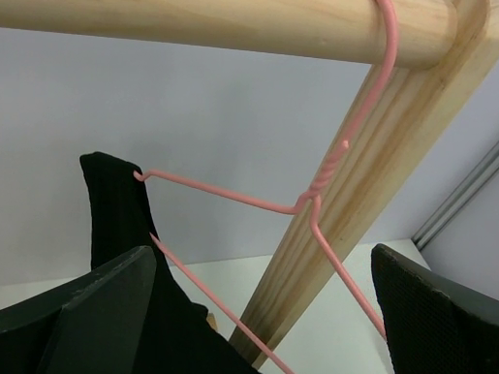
Input: State the distance between the gripper fingertips and the wooden rod seen at (322, 15).
[A] 2.3 cm
[B] 4.5 cm
[C] 8.7 cm
Output: [C]
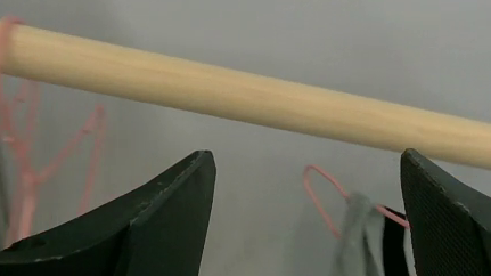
Input: State the distance between the gripper fingertips and the wooden rod seen at (52, 57).
[A] 15.7 cm
[B] 9.5 cm
Output: [A]
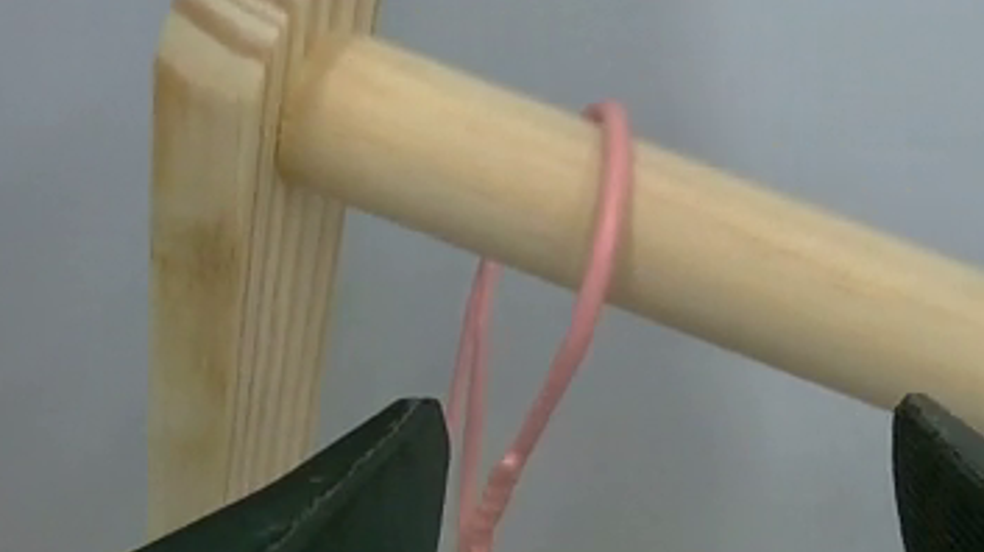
Input: State the distance between the gripper fingertips and the wooden rod.
[A] 1.5 cm
[B] 2.8 cm
[C] 0.8 cm
[D] 5.3 cm
Output: [D]
